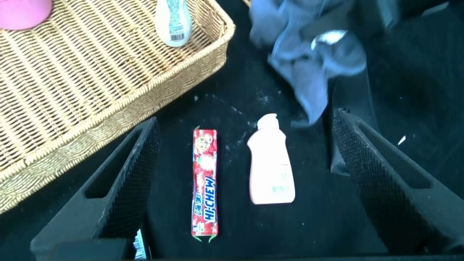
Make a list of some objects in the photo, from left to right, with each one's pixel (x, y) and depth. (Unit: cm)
wicker basket: [71, 84]; 30.3 cm
white plastic bottle: [173, 21]; 29.8 cm
red Hi-Chew candy pack: [204, 212]; 26.7 cm
white plastic bottle: [271, 181]; 27.8 cm
blue-gray cloth: [307, 66]; 29.8 cm

